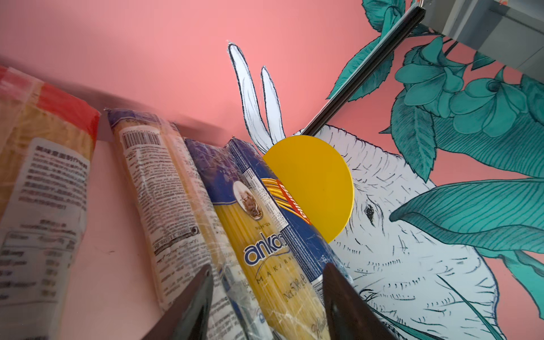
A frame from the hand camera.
Exercise: find the lateral displacement from the fingertips to the blue-ended pack. Answer: Relative to the jaws, the side-to-side position of the blue-ended pack is 0.061 m right.
Along the line the hand is pointing, how far ahead of the fingertips does the blue-ended pack lie? Answer: The gripper's remaining advance to be level with the blue-ended pack is 0.107 m.
